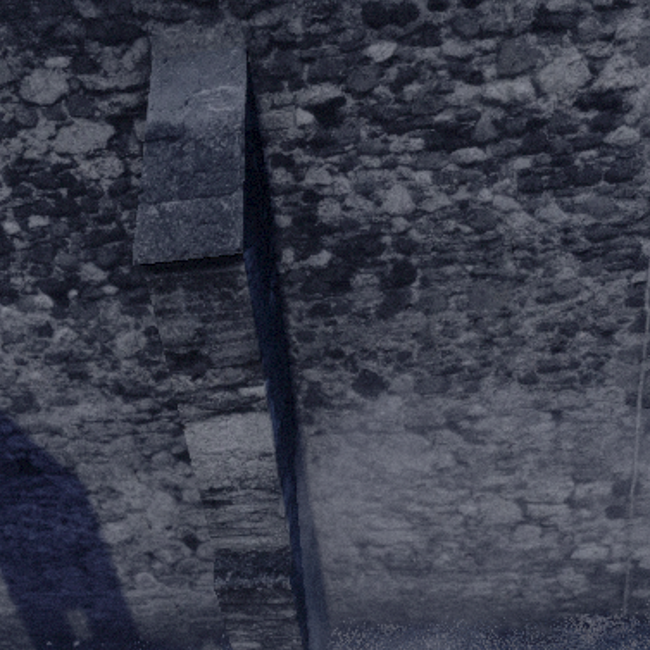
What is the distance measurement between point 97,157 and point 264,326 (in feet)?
6.20

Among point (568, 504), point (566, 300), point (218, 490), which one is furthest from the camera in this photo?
point (568, 504)

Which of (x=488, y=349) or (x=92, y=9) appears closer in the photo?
(x=92, y=9)

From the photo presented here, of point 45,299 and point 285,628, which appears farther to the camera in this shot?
point 45,299

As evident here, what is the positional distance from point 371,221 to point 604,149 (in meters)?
1.73

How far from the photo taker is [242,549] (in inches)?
164

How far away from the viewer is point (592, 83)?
12.9 ft

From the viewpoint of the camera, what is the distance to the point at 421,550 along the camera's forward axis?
17.7ft

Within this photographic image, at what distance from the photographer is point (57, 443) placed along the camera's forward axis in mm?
5237

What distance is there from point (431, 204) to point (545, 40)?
1.26m

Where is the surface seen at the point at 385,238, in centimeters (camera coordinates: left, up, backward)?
(-47, 66, -439)

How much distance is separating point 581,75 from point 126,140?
3275 mm

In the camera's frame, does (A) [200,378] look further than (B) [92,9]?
No

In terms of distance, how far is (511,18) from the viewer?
12.6ft

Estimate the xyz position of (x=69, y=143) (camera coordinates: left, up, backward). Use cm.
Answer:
(193, 135, -431)

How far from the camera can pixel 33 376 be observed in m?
5.00

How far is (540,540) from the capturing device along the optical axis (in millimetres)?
5250

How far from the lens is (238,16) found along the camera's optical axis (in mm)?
3960

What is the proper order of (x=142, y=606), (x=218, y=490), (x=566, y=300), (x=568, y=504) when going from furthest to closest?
(x=142, y=606), (x=568, y=504), (x=566, y=300), (x=218, y=490)

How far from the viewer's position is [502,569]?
540 cm

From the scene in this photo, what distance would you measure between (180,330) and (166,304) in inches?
7.3

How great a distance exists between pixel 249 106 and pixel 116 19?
1123 mm

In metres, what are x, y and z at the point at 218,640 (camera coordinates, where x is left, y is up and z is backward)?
(1.22, -3.61, -6.00)
